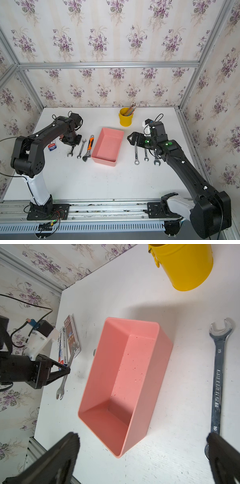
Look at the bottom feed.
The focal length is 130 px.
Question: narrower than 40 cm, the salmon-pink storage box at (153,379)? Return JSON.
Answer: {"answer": true}

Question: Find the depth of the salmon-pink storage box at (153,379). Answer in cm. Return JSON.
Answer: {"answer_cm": 26.4}

